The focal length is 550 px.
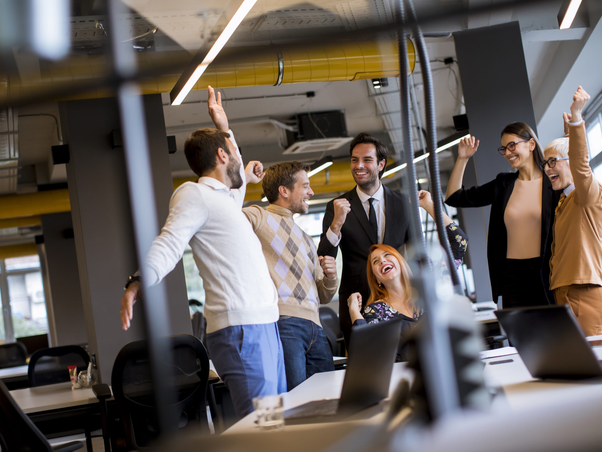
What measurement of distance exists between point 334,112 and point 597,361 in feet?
23.5

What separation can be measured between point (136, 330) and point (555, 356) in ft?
11.6

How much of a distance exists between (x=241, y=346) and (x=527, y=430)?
1242mm

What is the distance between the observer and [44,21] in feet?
3.93

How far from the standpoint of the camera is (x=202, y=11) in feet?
14.0

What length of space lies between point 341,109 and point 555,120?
124 inches

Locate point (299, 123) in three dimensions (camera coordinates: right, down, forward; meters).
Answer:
(-0.02, -1.49, 8.03)

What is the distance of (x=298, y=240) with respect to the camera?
255 centimetres

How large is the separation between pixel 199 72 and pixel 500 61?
2.58 m

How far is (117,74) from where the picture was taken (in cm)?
73

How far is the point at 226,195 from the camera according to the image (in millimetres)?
1939

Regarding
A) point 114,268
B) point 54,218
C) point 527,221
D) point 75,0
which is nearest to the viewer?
point 527,221

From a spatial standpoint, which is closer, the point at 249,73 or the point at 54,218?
the point at 249,73

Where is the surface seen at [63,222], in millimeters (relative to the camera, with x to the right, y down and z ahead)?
(-4517, -60, 10356)

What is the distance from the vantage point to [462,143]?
2.67 meters

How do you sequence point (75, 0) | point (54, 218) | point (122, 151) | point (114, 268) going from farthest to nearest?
1. point (54, 218)
2. point (114, 268)
3. point (75, 0)
4. point (122, 151)

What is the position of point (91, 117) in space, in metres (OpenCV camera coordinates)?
(-1.86, -0.96, 4.82)

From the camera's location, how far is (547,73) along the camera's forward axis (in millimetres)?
7253

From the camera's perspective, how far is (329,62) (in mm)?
5114

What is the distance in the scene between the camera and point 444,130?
9559mm

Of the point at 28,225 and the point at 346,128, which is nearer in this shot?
the point at 346,128

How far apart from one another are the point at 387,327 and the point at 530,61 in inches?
257
